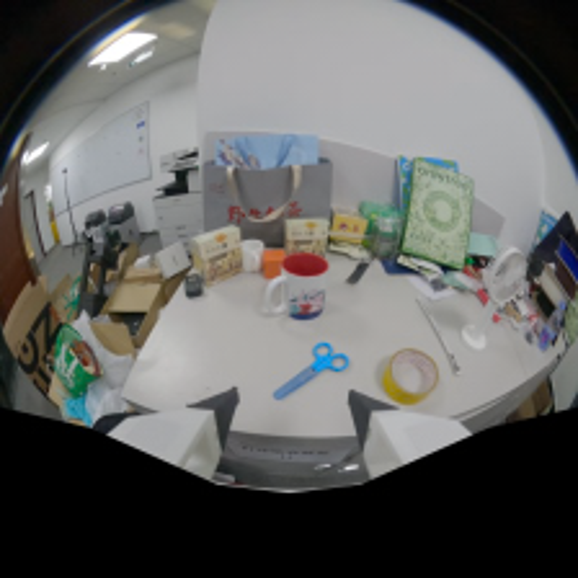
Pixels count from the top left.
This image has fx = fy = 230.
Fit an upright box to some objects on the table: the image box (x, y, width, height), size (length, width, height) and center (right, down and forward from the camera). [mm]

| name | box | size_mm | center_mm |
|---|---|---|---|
| yellow tape roll | [382, 348, 57, 57] | [100, 81, 33] | [179, 126, 280] |

